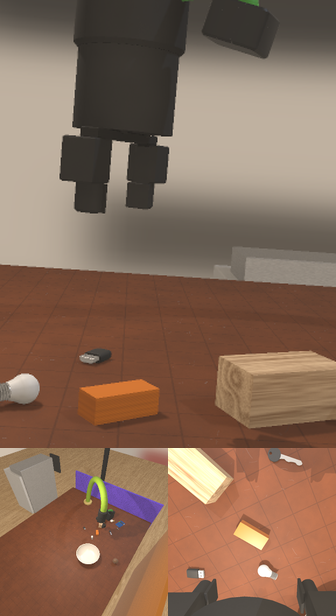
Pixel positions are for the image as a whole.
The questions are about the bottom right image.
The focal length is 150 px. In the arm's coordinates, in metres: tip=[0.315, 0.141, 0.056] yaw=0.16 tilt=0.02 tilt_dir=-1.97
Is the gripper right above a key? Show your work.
Key: pixel (279, 456)
Going straight down, the gripper lands at: (264, 537)
Offset right in the picture ≈ 0.022 m
Offset up in the picture ≈ 0.117 m
Picture right, in the arm's axes = (cos(yaw), sin(yaw)) = (cos(0.16), sin(0.16)) = (0.987, 0.159)
Picture up, in the arm's axes = (-sin(yaw), cos(yaw)) = (-0.159, 0.987)
Move = offset right × picture right + offset up × picture up = 0.022 × (0.987, 0.159) + 0.117 × (-0.159, 0.987) = (0.003, 0.119) m
Target = tip + move = (0.315, 0.141) + (0.003, 0.119) = (0.318, 0.260) m
Distance to move = √(0.003² + 0.119²) = 0.119 m
Lined up (within 0.02 m)? 0.119 ≥ 0.02, so no
